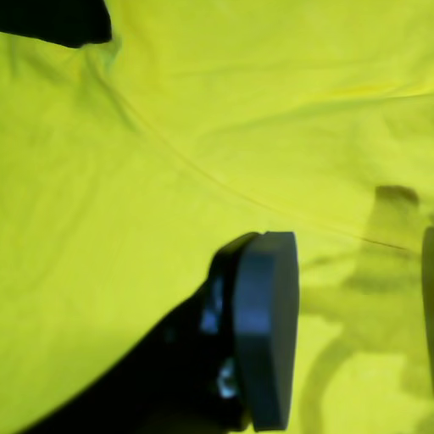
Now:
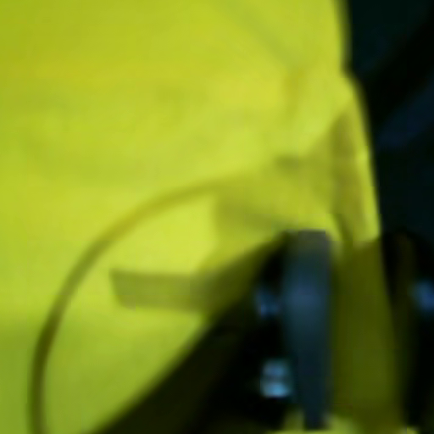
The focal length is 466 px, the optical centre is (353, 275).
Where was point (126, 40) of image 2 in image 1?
[346, 229]
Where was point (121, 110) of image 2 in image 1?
[339, 257]
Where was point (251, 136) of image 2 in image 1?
[396, 271]
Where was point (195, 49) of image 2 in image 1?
[375, 234]
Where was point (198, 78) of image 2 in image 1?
[375, 246]
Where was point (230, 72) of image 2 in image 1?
[389, 244]
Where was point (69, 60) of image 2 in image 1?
[319, 235]
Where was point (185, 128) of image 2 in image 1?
[366, 266]
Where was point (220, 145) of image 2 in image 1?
[382, 274]
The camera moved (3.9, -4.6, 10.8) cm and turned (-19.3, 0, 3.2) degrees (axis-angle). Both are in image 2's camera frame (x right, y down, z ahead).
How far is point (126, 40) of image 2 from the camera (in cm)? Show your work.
Same point in image 1: (346, 229)
Lens distortion: small
Corrected for the turn = (346, 229) rotated by (19.3, 0, -3.2) degrees = (338, 59)
Disparity in x = 338 − 126 = 212 px
Pixels from centre = 338 − 353 = -15 px
Depth = (focal length × move right − pixels from centre × move ahead) ÷ disparity = (466 × 3.9 − (-15) × 10.8) ÷ 212 = (1817.4 − (-162)) ÷ 212 = 1979.4 ÷ 212 = 9.3 cm
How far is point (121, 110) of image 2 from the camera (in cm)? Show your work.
Same point in image 1: (339, 257)
Lens distortion: small
Corrected for the turn = (339, 257) rotated by (19.3, 0, -3.2) degrees = (332, 92)
Disparity in x = 332 − 121 = 211 px
Pixels from centre = 332 − 353 = -21 px
Depth = (focal length × move right − pixels from centre × move ahead) ÷ disparity = (466 × 3.9 − (-21) × 10.8) ÷ 211 = (1817.4 − (-226.8)) ÷ 211 = 2044.2 ÷ 211 = 9.7 cm
